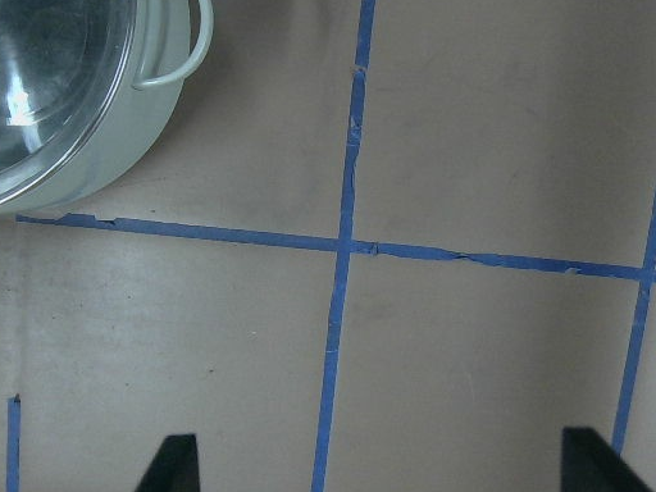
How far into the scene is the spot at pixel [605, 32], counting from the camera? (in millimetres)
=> Approximately 428 millimetres
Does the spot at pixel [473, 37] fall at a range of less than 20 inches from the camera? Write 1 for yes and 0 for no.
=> 1
